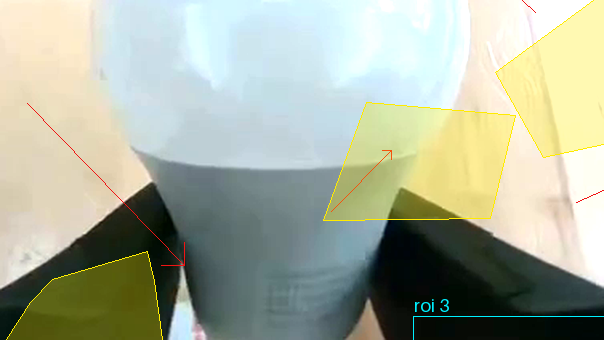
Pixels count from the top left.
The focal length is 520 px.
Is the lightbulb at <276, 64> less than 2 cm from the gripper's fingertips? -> no
